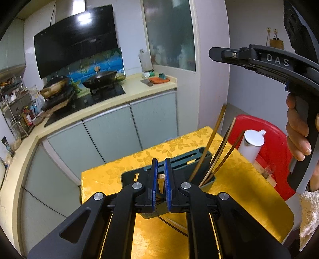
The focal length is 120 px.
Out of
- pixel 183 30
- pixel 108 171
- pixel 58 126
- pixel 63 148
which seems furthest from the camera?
pixel 63 148

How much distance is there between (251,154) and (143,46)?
139.0 centimetres

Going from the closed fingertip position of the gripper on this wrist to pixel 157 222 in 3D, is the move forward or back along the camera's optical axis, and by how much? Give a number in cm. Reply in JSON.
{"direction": "forward", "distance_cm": 15.7}

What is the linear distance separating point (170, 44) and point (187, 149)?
0.80m

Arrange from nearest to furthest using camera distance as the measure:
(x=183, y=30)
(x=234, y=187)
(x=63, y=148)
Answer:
(x=234, y=187)
(x=183, y=30)
(x=63, y=148)

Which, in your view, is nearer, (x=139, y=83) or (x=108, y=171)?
(x=108, y=171)

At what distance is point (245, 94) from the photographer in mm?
1608

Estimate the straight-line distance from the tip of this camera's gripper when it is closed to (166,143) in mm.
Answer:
418

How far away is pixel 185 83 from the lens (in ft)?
2.65

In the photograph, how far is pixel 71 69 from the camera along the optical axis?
0.90m

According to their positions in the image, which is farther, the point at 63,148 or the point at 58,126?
the point at 63,148

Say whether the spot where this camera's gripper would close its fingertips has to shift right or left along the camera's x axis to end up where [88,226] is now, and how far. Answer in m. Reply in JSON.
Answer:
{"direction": "left", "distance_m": 0.035}

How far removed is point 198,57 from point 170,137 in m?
0.79

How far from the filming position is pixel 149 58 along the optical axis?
1.11 m

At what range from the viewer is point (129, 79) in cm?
120.3

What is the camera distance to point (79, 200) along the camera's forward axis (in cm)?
90.9

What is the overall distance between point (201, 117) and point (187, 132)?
0.23m

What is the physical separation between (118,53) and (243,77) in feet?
6.04

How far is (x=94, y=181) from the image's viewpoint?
0.42m

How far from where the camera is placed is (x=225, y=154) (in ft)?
1.48

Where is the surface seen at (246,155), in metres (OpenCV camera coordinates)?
(0.488, 0.131, 0.554)

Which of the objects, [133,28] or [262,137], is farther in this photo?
[133,28]

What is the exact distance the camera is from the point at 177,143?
1.770 feet

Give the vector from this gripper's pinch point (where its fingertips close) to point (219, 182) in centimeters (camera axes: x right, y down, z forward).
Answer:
(20.6, 13.9, 23.1)

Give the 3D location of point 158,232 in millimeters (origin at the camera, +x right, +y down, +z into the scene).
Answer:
(-2, 282, 262)

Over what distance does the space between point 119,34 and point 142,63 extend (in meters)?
0.43

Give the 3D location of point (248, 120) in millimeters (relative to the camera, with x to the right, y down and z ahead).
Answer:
(575, -78, 638)
